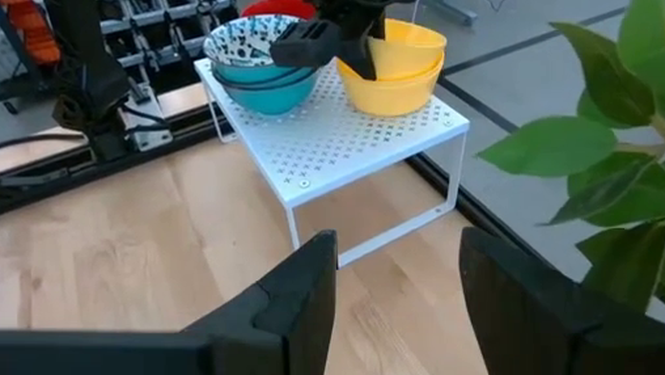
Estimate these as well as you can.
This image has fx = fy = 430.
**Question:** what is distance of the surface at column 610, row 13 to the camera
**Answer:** Its depth is about 279.1 cm.

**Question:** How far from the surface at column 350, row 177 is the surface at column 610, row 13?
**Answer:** About 328.8 cm apart.

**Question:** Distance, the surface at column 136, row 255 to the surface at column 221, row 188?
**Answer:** Close to 13.9 cm.

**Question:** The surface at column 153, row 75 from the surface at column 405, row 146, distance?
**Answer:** About 207.9 cm.

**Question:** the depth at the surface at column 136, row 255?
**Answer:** The surface at column 136, row 255 sits about 53.2 cm away.

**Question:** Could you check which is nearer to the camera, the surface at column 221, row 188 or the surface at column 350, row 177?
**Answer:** The nearer one is the surface at column 350, row 177.

